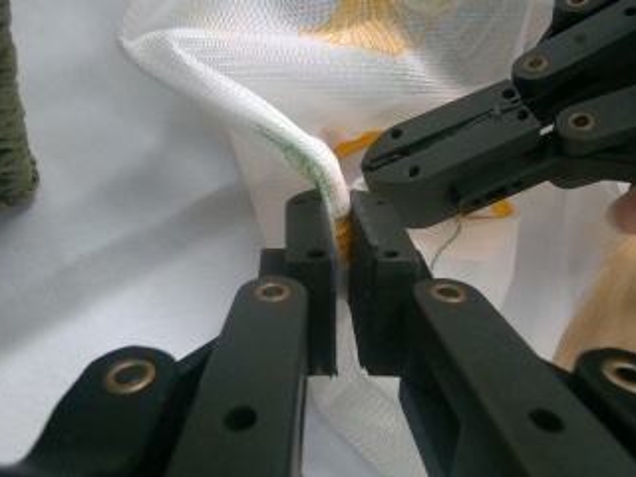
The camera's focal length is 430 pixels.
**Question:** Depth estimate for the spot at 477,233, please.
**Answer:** 15.9 cm

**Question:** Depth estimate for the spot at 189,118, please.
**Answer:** 13.7 cm

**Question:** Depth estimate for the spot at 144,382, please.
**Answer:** 5.2 cm

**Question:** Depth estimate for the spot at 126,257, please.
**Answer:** 11.1 cm

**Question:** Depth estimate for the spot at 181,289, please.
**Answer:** 11.4 cm

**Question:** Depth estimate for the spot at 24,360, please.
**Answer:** 9.2 cm

